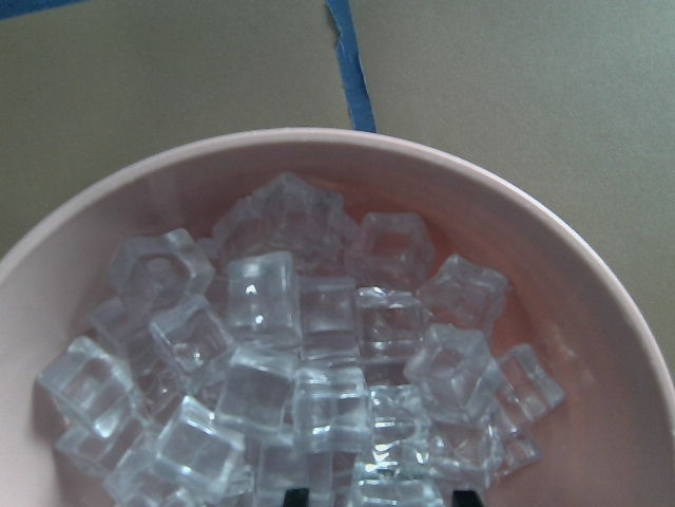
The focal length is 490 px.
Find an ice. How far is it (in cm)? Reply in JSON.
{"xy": [390, 254], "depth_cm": 16.9}
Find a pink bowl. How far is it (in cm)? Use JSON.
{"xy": [608, 443], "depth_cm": 15.3}
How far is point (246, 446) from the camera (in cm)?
15.8
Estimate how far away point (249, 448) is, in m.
0.158
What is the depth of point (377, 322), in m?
0.169
